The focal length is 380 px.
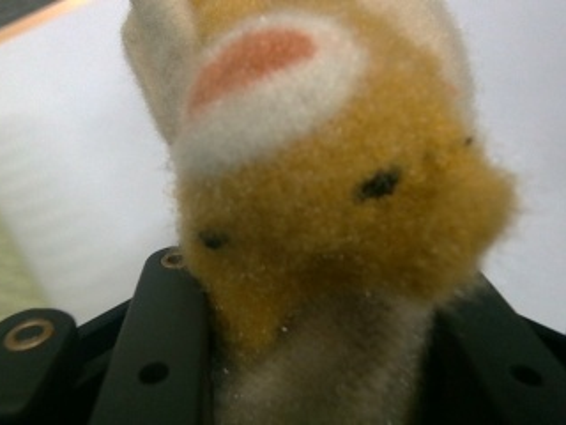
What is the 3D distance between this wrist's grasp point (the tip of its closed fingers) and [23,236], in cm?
18.7

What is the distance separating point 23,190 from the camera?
226 millimetres

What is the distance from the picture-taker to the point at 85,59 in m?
0.266

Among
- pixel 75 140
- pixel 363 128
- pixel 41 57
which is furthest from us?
pixel 41 57

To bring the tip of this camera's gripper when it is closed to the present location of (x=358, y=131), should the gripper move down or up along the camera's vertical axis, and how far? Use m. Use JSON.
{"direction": "up", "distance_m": 0.018}

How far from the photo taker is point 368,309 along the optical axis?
0.063 m

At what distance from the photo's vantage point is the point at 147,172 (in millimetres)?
236

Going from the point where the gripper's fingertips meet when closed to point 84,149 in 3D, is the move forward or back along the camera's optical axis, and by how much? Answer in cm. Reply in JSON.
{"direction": "forward", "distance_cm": 12.6}

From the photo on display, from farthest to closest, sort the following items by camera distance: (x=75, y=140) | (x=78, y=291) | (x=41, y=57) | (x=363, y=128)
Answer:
1. (x=41, y=57)
2. (x=75, y=140)
3. (x=78, y=291)
4. (x=363, y=128)

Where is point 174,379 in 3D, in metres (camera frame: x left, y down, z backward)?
(0.016, 0.024, -0.055)

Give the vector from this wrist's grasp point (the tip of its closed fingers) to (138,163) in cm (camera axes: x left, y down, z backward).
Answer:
(9.6, -3.7, -12.5)

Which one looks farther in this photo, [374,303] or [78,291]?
[78,291]

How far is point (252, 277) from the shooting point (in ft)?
0.204

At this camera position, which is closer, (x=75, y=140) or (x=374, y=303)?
(x=374, y=303)

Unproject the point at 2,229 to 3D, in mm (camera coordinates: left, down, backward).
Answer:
(165, 10, -215)

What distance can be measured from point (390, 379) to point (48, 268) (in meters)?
0.209

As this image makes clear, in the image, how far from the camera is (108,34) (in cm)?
27.5

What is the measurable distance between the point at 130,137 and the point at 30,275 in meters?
0.102

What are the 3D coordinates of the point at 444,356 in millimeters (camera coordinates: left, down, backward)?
(-27, 24, -66)

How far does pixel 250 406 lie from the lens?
6.9 cm

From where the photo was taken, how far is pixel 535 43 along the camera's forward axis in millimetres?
285

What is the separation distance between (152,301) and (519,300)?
0.720ft

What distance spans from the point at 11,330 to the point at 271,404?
1.79 inches

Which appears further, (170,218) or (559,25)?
(559,25)

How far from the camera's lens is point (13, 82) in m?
0.254

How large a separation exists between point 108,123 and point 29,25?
4.44 inches

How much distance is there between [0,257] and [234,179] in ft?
0.701
